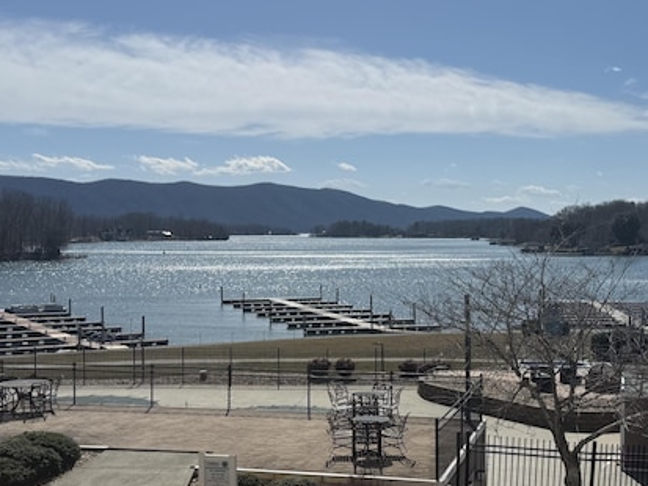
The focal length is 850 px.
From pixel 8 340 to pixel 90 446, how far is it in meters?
64.3

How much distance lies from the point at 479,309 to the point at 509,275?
7.38 ft

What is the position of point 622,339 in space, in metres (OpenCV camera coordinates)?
(7.24, 2.34, 20.17)

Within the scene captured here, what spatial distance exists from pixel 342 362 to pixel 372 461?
1777 cm

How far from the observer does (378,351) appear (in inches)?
1685

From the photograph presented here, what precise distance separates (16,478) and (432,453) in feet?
25.9

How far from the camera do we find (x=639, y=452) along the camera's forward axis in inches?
773

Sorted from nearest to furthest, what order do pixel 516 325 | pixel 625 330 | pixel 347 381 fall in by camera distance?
1. pixel 516 325
2. pixel 625 330
3. pixel 347 381

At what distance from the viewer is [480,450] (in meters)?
16.8

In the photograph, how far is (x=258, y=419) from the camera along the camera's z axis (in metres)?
21.5

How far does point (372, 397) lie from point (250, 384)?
1193cm

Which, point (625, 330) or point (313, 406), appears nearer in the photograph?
point (625, 330)

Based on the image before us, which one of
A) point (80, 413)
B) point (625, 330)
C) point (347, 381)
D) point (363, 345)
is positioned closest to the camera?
point (625, 330)

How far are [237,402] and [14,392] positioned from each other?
6.50m

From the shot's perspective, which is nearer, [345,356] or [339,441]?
[339,441]

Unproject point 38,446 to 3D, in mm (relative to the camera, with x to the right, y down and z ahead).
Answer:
(-5389, 3858, 16367)

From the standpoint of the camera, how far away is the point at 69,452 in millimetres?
16522

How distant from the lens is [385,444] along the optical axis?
18.0 meters

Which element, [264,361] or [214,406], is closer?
[214,406]

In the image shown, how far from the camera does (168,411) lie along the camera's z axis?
2255cm

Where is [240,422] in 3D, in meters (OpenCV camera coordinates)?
(-2.03, 4.42, 20.89)

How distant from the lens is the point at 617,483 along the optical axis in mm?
18176

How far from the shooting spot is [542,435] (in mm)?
23375
